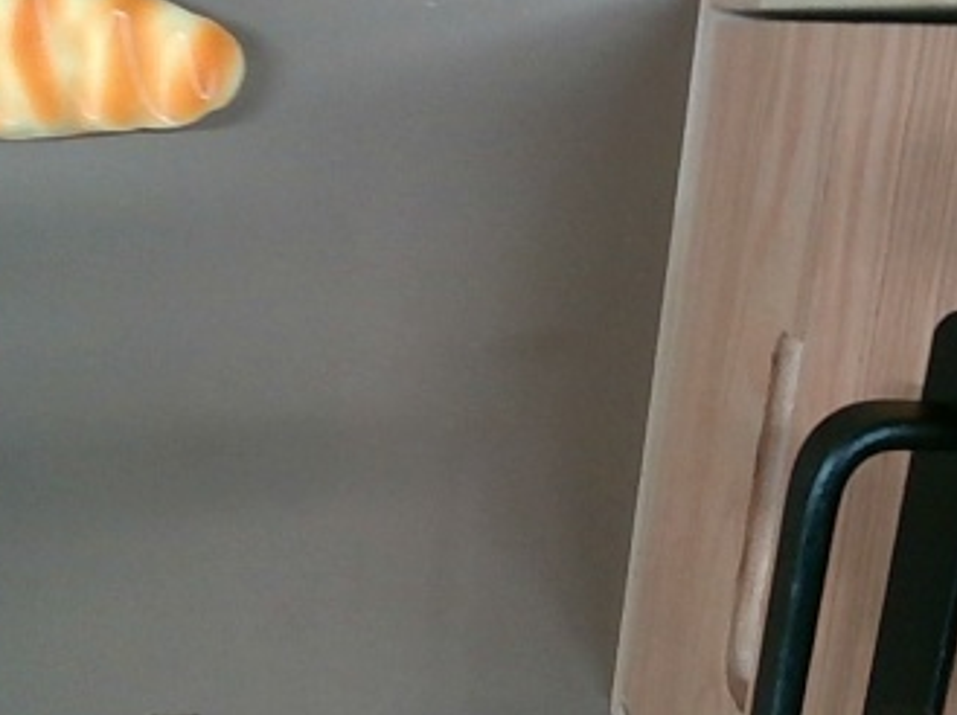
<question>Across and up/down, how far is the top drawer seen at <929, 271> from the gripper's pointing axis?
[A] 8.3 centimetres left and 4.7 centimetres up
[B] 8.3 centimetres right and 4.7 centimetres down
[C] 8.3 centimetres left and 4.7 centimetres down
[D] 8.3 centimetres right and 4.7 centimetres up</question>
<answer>D</answer>
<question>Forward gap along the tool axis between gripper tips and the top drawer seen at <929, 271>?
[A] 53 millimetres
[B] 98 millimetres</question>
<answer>B</answer>
